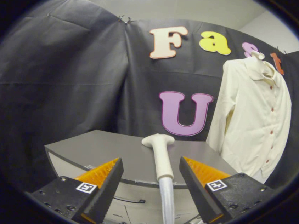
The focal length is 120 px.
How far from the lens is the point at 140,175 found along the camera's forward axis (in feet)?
0.66

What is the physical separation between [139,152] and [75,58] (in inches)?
20.98

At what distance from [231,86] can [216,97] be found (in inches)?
12.24

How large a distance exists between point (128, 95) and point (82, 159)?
494 millimetres

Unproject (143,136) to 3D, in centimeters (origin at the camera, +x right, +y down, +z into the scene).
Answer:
(-3.9, 17.4, 70.7)

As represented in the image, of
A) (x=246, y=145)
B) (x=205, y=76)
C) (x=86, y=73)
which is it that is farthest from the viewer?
(x=205, y=76)

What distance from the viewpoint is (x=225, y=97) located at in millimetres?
303

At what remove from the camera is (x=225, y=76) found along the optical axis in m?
0.32

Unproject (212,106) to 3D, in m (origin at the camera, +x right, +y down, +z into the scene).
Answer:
(0.357, -0.032, 0.588)

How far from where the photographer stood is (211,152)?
1.042ft

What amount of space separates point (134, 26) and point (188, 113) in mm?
869

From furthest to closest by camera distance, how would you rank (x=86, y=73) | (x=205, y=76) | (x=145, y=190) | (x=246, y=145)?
(x=205, y=76)
(x=86, y=73)
(x=246, y=145)
(x=145, y=190)

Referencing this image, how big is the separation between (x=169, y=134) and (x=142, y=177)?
0.50 m

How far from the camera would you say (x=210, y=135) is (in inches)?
14.94

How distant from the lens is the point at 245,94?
10.93 inches

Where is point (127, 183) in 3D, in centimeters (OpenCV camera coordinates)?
(-4.3, 15.9, 18.2)

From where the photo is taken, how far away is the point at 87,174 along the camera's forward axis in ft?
0.31

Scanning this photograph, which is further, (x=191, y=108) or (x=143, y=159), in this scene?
(x=191, y=108)

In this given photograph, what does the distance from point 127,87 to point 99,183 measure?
633 mm

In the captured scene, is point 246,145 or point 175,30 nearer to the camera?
point 246,145

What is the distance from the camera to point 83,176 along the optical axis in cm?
8.7

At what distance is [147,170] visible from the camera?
0.22 meters

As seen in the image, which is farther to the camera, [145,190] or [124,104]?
[124,104]
